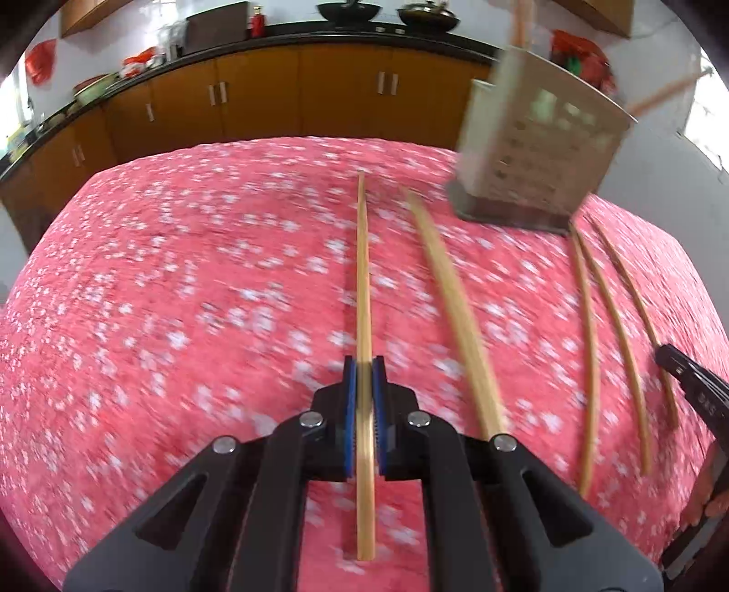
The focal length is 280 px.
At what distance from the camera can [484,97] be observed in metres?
0.143

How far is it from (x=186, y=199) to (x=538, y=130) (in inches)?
11.28

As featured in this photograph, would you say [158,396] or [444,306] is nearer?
[158,396]

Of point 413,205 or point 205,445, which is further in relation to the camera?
point 413,205

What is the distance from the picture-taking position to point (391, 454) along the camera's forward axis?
69 mm

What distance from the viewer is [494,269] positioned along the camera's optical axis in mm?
178

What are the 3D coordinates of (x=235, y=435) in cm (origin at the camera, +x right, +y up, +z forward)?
(-5.7, -6.1, 10.4)

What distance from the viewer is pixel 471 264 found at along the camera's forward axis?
0.178 m

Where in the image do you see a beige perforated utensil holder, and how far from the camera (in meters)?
(533, 154), 0.155 meters

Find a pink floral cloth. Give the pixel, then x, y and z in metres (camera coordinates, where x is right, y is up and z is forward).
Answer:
(182, 296), at (-0.110, 0.000, 0.144)

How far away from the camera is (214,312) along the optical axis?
0.141 metres

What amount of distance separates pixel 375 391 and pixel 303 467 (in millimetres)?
42

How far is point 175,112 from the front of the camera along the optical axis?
0.897m

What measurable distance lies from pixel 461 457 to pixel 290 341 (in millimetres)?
99

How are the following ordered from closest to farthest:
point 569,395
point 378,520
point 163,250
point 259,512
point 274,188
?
point 259,512
point 378,520
point 569,395
point 163,250
point 274,188

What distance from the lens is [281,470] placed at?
57 millimetres

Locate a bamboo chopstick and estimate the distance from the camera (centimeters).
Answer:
[363, 273], 15.9 centimeters

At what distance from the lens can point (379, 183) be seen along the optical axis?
0.747ft

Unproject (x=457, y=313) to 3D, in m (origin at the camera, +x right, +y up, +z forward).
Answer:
(0.052, -0.009, 0.149)

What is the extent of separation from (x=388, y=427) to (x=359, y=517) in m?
0.050
